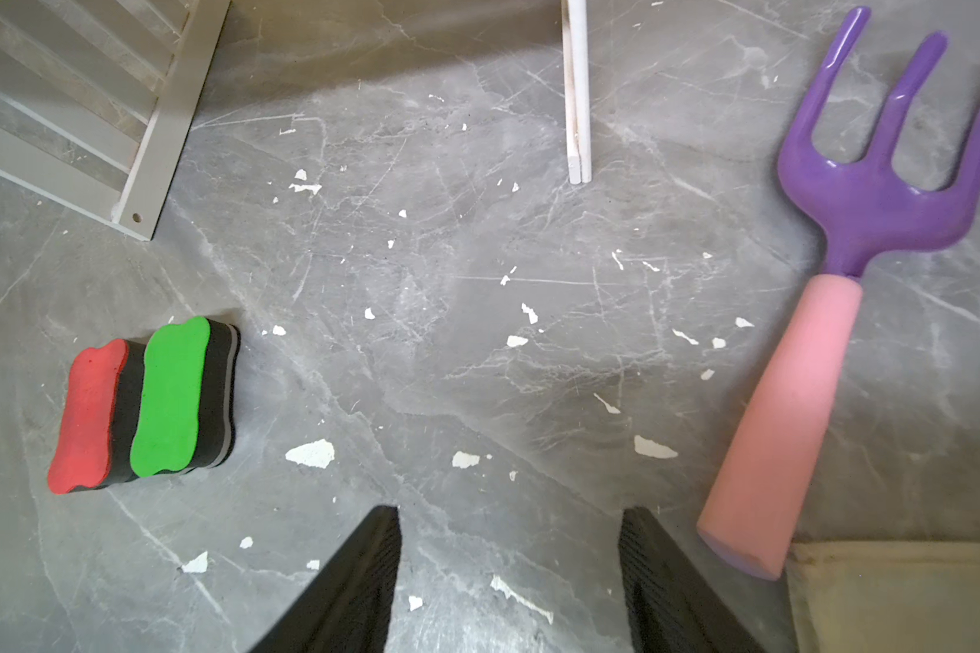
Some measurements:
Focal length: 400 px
> Is the red eraser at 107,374 right of the gripper or left of it? Use a full sentence.
With respect to the fingers, the red eraser is located on the left.
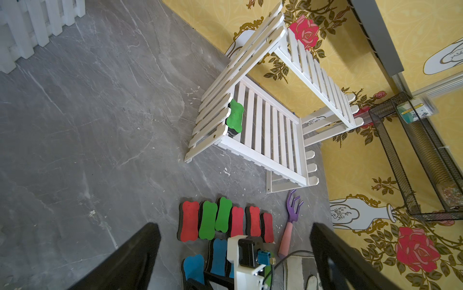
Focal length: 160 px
> Is the red eraser at 190,207 right of the gripper or left of it? Use a full sentence.
With respect to the fingers, the red eraser at 190,207 is located on the left.
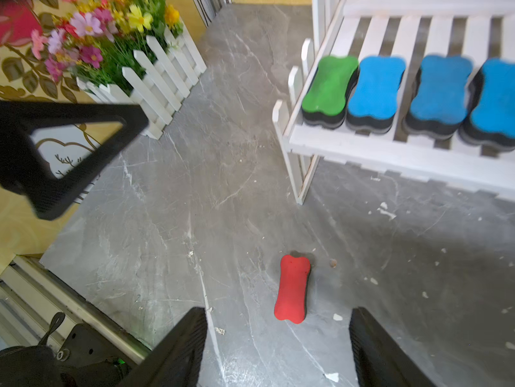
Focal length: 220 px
> Is the red eraser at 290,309 right of the gripper or left of it? Use a full sentence.
With respect to the fingers, the red eraser is located on the right.
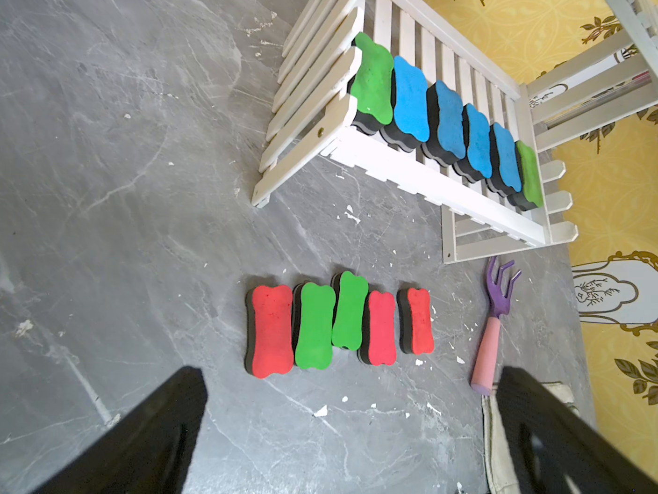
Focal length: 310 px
> Is the pink handle right of the gripper or left of it? Use a full sentence.
With respect to the fingers, the pink handle is located on the right.
